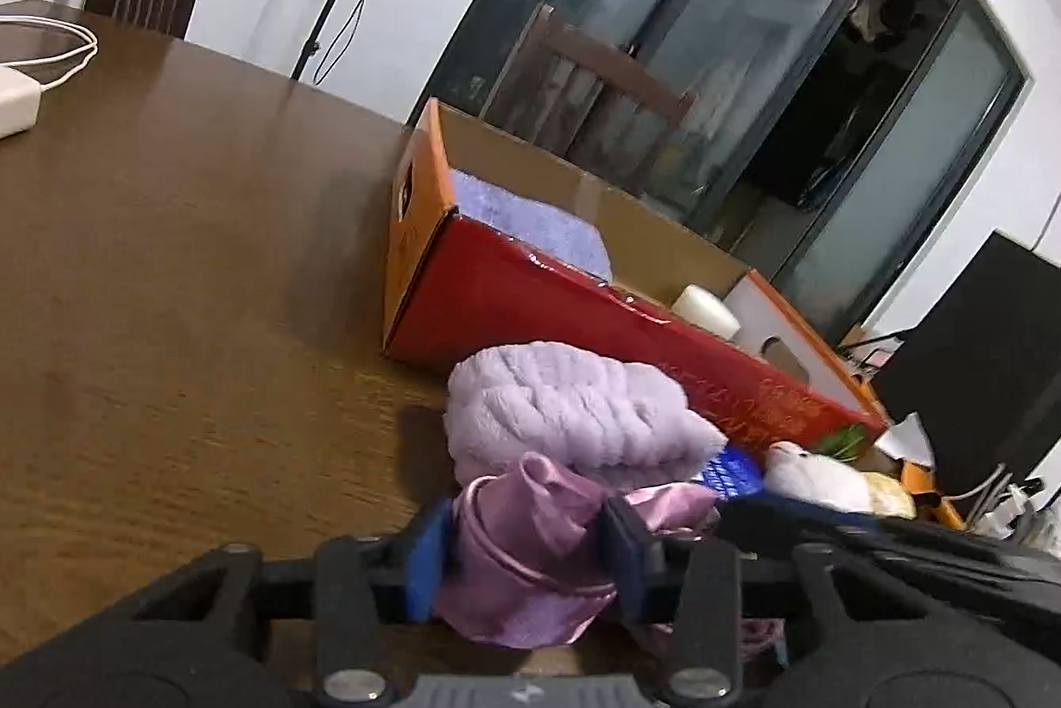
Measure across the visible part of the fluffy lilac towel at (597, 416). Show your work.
Physical span: about 10.0 cm
Edges: (446, 411), (706, 420)
Span in pixels = sqrt((706 - 446)^2 + (420 - 411)^2) = 260 px
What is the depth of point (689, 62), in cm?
190.7
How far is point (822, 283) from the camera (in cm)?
256.6
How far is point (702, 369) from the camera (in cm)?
27.3
